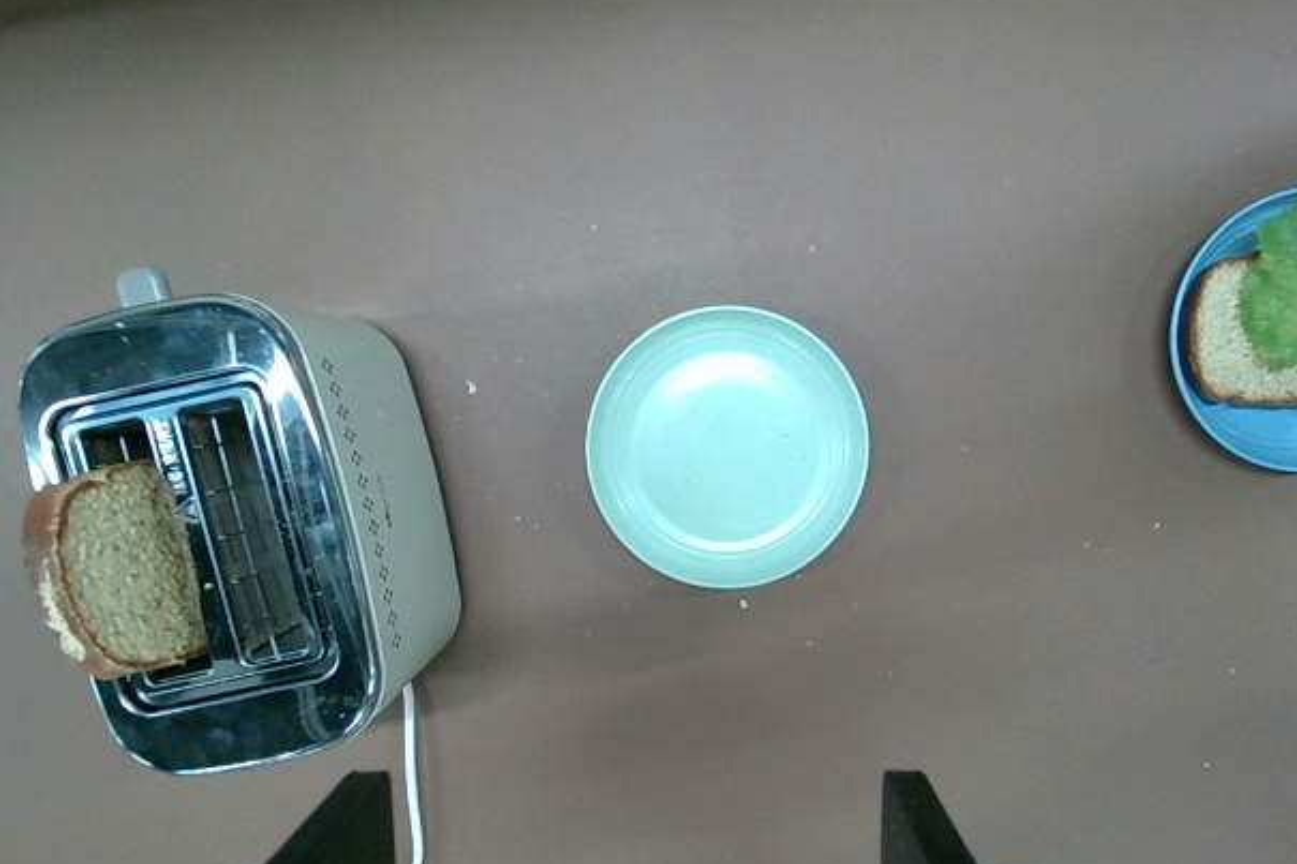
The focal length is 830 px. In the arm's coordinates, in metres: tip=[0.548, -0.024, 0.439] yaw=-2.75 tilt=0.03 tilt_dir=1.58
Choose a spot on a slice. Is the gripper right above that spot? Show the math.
Slice: pixel (108, 552)
Where the gripper would land: (687, 487)
Gap right in the image ≈ -0.281 m
Gap up in the image ≈ -0.001 m
Image right, in the arm's axes = (cos(yaw), sin(yaw)) = (cos(-2.75), sin(-2.75)) = (-0.924, -0.382)
Image up, in the arm's axes = (-sin(yaw), cos(yaw)) = (0.382, -0.924)
Move = gap right · image right + gap up · image up = -0.281 · (-0.924, -0.382) + (-0.001) · (0.382, -0.924) = (0.259, 0.108) m
New position = tip + move = (0.548, -0.024) + (0.259, 0.108) = (0.807, 0.084) m
Length of the move = √(0.259² + 0.108²) = 0.281 m
Lined up (within 0.02 m)? 0.281 ≥ 0.02, so no
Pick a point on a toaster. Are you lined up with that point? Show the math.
Toaster: pixel (279, 421)
Where the gripper would land: (687, 487)
Gap right in the image ≈ -0.204 m
Gap up in the image ≈ 0.061 m
Image right, in the arm's axes = (cos(yaw), sin(yaw)) = (cos(-2.75), sin(-2.75)) = (-0.924, -0.382)
Image up, in the arm's axes = (-sin(yaw), cos(yaw)) = (0.382, -0.924)
Move = gap right · image right + gap up · image up = -0.204 · (-0.924, -0.382) + 0.061 · (0.382, -0.924) = (0.212, 0.022) m
New position = tip + move = (0.548, -0.024) + (0.212, 0.022) = (0.760, -0.002) m
Length of the move = √(0.212² + 0.022²) = 0.213 m
Lined up (within 0.02 m)? 0.213 ≥ 0.02, so no
